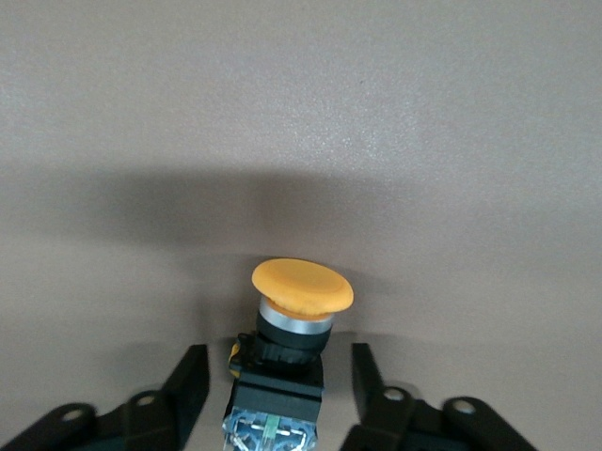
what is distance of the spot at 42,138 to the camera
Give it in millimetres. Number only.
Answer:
138
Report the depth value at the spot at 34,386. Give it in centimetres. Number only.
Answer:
15.5
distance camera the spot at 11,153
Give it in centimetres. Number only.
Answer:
13.9
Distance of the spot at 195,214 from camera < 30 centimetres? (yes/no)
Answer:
Yes
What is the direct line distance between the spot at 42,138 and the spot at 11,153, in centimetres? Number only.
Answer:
1.4
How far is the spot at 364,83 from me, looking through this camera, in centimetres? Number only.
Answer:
13.9
